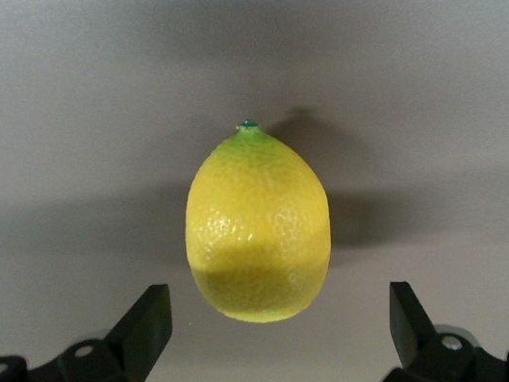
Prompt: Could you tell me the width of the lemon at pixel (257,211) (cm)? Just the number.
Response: 5.9

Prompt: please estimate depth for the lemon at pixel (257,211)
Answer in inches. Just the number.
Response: 5.5

